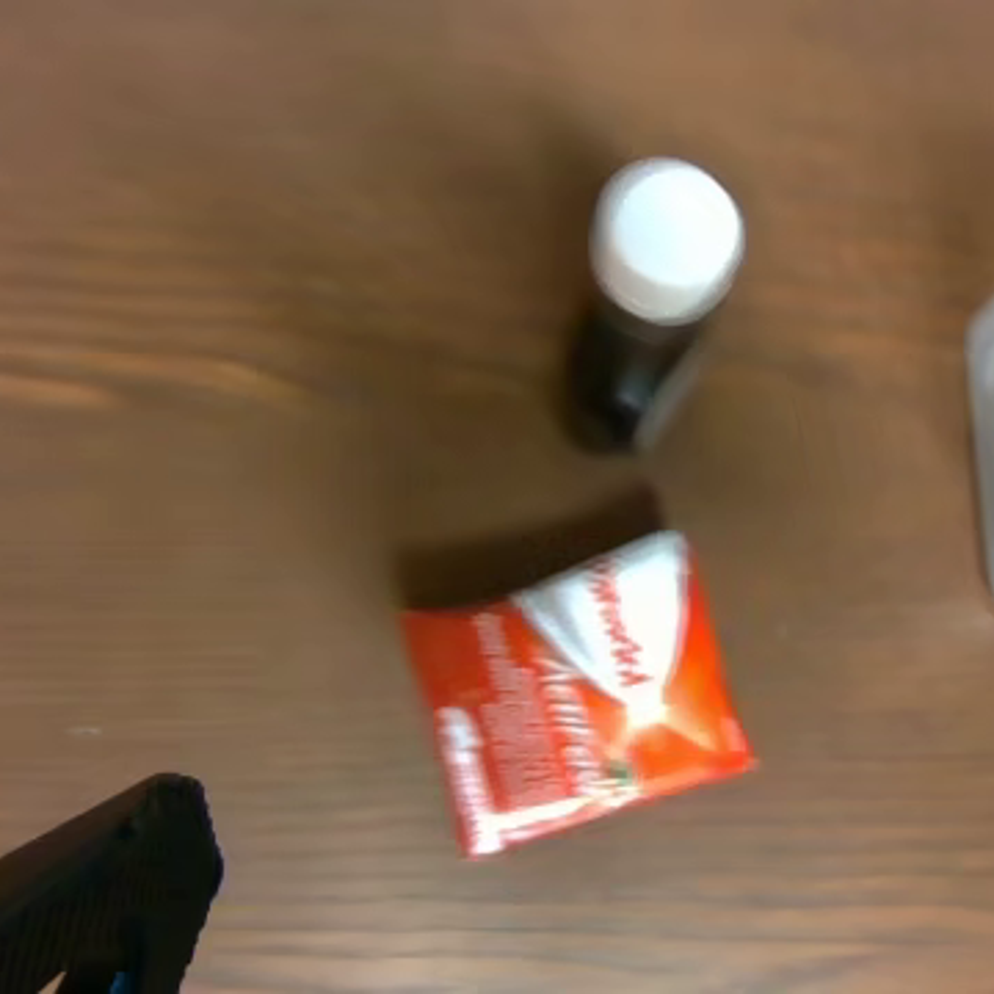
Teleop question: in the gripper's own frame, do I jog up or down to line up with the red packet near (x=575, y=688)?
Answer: down
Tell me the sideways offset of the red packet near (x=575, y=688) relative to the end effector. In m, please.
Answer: left 0.011 metres
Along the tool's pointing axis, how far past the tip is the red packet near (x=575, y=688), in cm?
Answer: 12.6 centimetres
